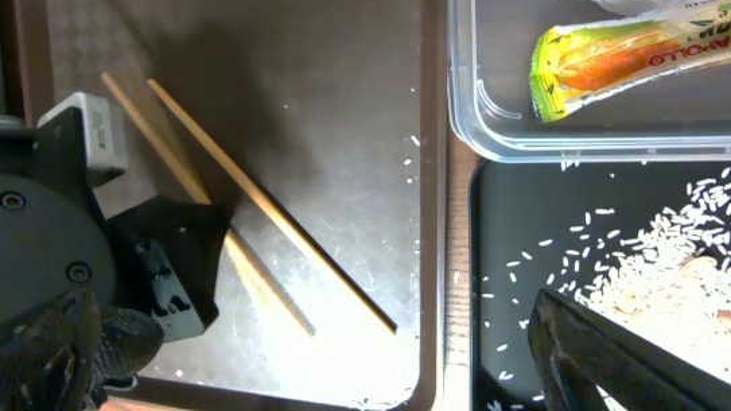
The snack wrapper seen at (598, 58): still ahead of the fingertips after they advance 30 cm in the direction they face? No.
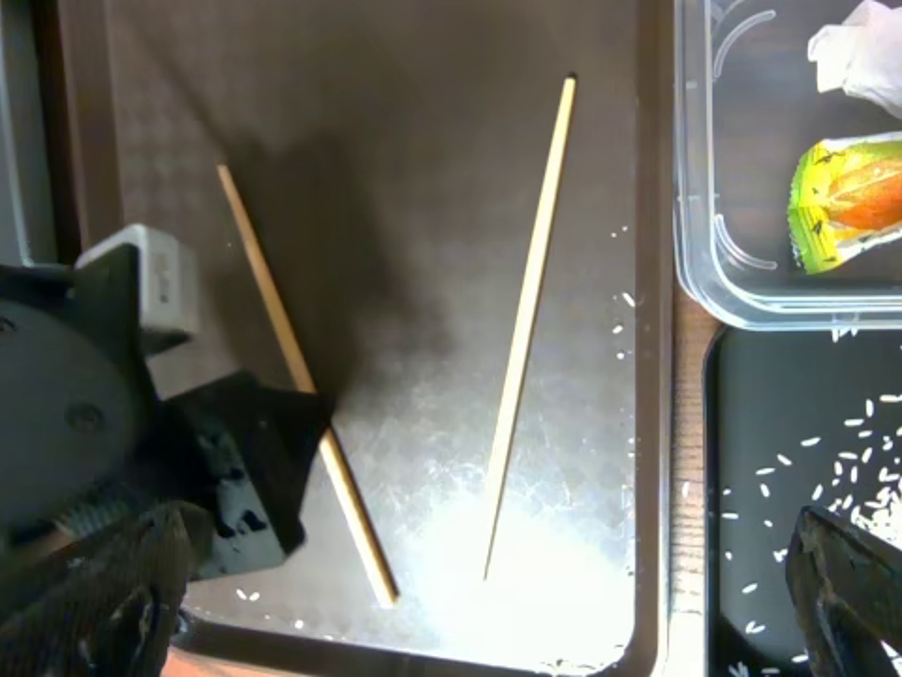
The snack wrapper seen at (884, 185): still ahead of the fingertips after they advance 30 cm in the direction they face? No.
